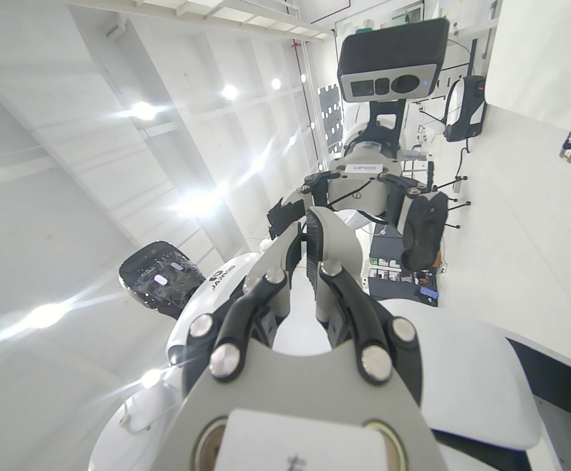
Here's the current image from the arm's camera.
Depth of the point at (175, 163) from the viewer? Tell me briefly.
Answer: The point at (175, 163) lies at roughly 4.57 metres from the camera.
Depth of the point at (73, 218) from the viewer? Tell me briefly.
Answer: The point at (73, 218) lies at roughly 3.38 metres from the camera.
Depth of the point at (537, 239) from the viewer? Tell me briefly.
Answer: The point at (537, 239) lies at roughly 1.35 metres from the camera.
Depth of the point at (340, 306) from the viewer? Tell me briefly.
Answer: The point at (340, 306) lies at roughly 0.08 metres from the camera.
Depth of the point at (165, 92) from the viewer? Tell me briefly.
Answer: The point at (165, 92) lies at roughly 4.24 metres from the camera.
